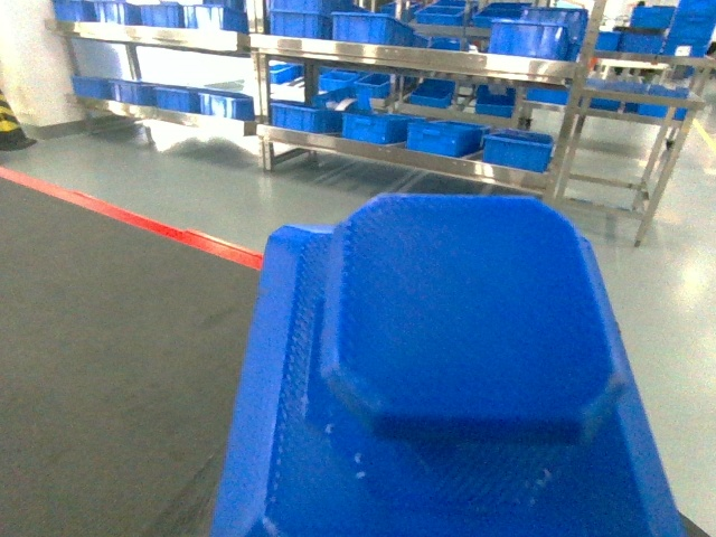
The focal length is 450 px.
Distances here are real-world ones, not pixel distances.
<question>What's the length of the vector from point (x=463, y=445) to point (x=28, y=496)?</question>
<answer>About 34.3 centimetres apart.</answer>
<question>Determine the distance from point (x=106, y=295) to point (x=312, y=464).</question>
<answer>Somewhere around 50.7 centimetres.</answer>
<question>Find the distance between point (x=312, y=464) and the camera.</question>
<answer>The camera is 6.7 centimetres from point (x=312, y=464).</answer>
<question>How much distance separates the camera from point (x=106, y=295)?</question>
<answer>49.1 centimetres or so.</answer>
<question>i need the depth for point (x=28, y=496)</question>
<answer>I'd estimate 28.8 centimetres.</answer>
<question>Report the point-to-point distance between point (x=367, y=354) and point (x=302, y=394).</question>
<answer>Somewhere around 1.9 centimetres.</answer>
